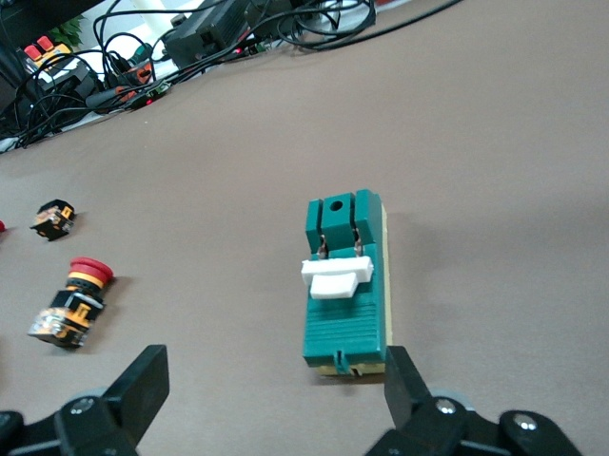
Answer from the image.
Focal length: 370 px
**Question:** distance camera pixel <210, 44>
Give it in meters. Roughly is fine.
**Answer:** 0.67

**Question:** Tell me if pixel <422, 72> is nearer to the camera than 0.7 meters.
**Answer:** yes

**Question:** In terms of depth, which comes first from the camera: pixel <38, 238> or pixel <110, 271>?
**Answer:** pixel <110, 271>

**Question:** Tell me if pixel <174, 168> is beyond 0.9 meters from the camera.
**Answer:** no

